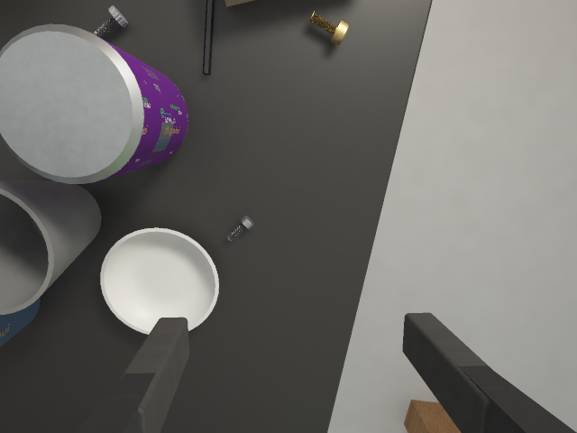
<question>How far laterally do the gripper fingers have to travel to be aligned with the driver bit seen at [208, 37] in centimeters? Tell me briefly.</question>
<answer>5.1 cm to the left, roughly.</answer>
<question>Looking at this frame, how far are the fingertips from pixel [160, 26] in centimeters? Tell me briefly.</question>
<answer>Around 24.6 cm, I'd say.</answer>
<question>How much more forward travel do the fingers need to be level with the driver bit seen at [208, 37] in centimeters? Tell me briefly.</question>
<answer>About 16.7 cm, forward only.</answer>
